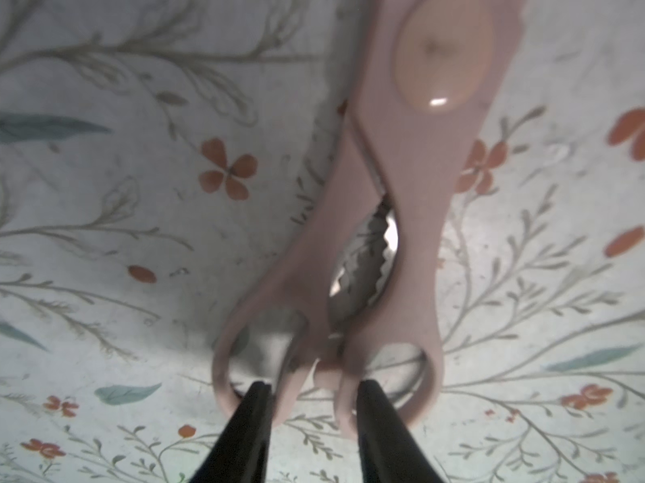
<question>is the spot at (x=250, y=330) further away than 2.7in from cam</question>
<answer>yes</answer>
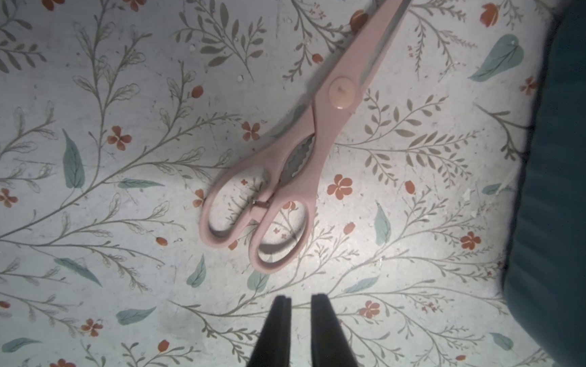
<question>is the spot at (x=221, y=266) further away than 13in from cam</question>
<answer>no</answer>
